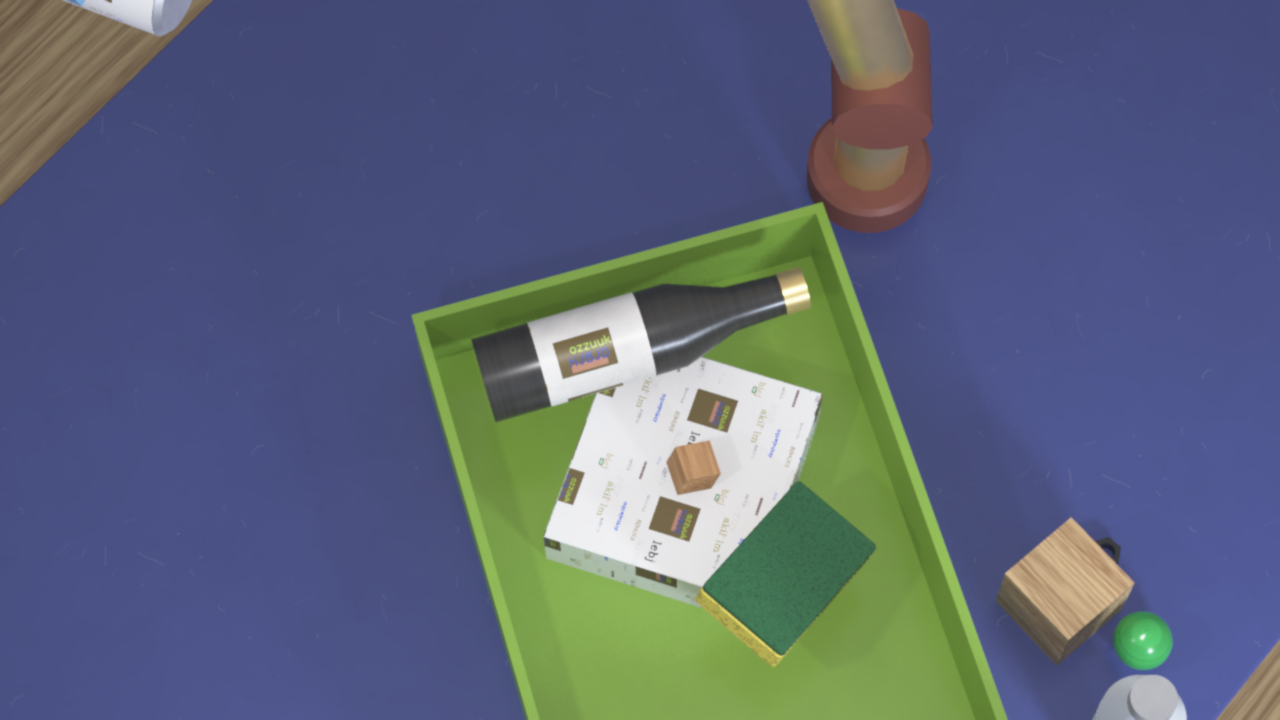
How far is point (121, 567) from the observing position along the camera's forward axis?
1.94 m

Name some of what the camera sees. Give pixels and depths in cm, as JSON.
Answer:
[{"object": "box", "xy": [635, 490], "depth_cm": 189.8}, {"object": "block", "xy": [693, 467], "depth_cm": 187.3}]

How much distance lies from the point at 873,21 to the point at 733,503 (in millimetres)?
345

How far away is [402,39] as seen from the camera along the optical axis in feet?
6.87

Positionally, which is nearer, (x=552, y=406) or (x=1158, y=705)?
(x=1158, y=705)

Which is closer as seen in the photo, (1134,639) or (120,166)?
(1134,639)

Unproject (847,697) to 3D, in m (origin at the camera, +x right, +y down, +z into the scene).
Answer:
(0.142, 0.230, 1.890)

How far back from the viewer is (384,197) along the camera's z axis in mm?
2044

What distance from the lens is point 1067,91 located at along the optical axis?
2.07m

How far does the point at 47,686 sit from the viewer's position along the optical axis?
6.245ft

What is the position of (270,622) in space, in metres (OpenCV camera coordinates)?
(-0.256, 0.182, 1.919)

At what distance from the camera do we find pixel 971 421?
77.55 inches

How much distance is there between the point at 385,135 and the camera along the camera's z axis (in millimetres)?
2063

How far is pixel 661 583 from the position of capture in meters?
1.90

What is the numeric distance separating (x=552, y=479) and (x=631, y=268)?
0.521 feet

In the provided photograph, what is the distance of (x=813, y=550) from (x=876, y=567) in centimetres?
8.9

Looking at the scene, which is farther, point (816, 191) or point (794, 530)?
point (816, 191)

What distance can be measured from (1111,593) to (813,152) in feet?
1.30
